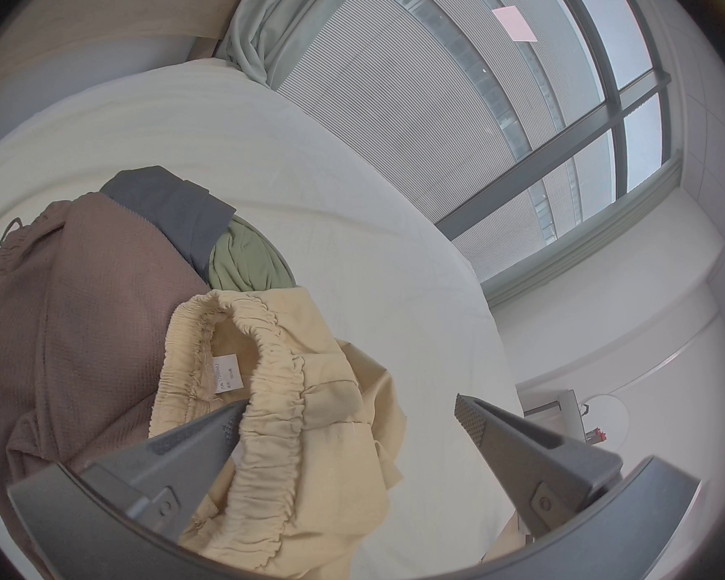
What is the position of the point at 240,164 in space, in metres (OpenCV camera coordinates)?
(-0.208, -0.219, 0.309)

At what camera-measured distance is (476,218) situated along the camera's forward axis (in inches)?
50.16

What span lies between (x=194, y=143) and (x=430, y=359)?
2.002 ft

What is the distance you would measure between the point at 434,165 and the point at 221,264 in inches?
50.77

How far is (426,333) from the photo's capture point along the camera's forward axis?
19.22 inches

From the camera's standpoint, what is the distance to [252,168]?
32.6cm

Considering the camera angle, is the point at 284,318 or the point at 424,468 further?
the point at 424,468

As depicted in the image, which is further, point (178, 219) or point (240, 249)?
point (240, 249)

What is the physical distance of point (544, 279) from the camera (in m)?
1.599

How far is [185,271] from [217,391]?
102 millimetres

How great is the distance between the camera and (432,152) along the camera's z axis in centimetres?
105.0

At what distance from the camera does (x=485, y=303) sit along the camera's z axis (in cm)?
131.7

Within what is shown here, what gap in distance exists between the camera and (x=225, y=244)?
7.47 inches

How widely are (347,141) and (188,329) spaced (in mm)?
1150

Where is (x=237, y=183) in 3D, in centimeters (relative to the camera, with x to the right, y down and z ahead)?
(-19.3, -16.7, 28.4)

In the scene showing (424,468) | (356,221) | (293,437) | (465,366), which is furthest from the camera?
(465,366)

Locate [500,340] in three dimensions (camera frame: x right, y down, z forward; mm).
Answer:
(821, 298, 1148)

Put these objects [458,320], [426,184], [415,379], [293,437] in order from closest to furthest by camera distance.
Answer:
1. [293,437]
2. [415,379]
3. [458,320]
4. [426,184]

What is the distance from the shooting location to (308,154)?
0.513 m

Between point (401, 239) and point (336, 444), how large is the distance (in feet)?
2.125

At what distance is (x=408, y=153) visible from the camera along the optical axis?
3.450 ft

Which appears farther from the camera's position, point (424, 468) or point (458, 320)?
point (458, 320)

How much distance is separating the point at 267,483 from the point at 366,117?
122.3cm
